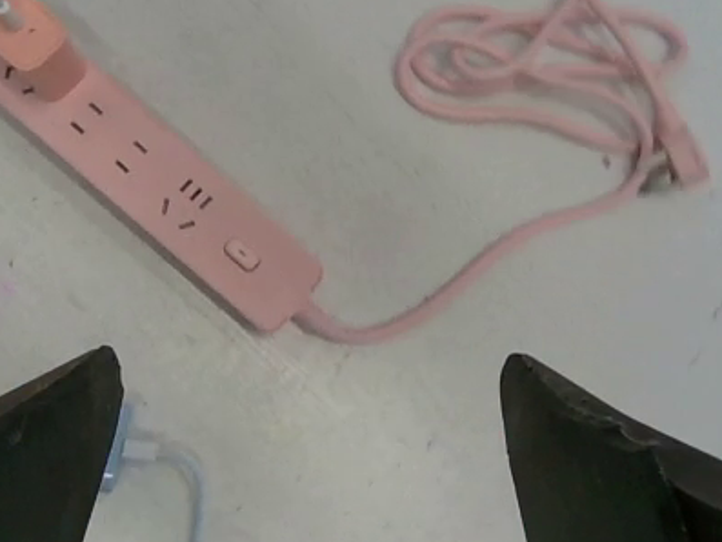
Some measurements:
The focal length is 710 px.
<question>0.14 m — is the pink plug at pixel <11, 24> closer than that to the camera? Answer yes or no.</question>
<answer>no</answer>
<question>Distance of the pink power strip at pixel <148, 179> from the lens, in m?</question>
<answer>0.342 m</answer>
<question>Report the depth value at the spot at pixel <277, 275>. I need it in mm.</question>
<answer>349 mm</answer>
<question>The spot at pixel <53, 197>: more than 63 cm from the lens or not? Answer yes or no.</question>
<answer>no</answer>
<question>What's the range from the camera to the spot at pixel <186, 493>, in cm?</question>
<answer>35.2 cm</answer>
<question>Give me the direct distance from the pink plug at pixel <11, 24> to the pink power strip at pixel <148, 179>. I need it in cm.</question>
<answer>8.7 cm</answer>
